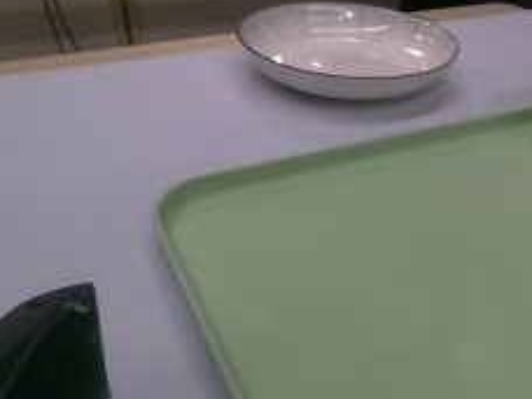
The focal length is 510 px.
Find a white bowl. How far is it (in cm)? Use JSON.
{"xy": [346, 52], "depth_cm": 45.5}
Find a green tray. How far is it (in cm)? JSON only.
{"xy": [390, 262], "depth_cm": 25.2}
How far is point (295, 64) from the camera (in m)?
0.433
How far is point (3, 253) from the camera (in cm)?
24.9
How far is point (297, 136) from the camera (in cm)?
35.2
